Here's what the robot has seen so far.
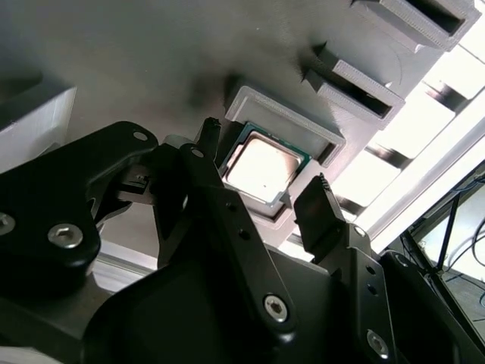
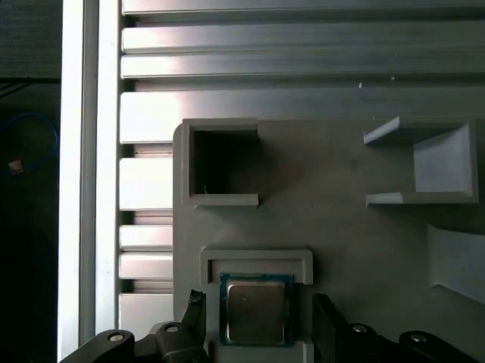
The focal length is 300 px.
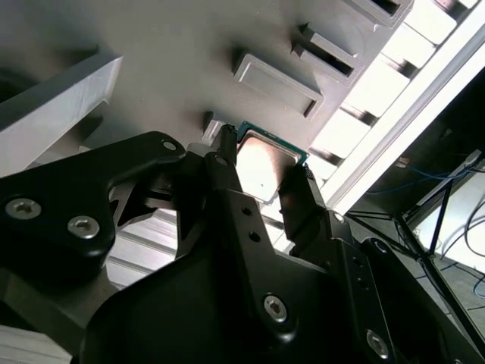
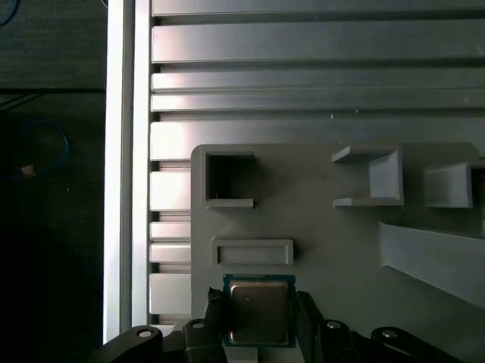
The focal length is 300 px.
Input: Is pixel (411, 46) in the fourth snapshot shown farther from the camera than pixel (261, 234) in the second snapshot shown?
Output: yes
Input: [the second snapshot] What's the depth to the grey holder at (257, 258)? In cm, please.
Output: 15.5 centimeters
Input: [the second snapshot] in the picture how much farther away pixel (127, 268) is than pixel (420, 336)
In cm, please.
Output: 7.5 centimeters
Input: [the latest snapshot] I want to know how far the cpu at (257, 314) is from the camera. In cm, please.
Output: 14.6 centimeters
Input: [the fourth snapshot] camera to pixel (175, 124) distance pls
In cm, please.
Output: 23.9 centimeters
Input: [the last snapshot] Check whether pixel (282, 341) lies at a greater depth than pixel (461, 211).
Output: no
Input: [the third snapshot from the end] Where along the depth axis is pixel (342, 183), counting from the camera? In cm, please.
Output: 16.6 centimeters
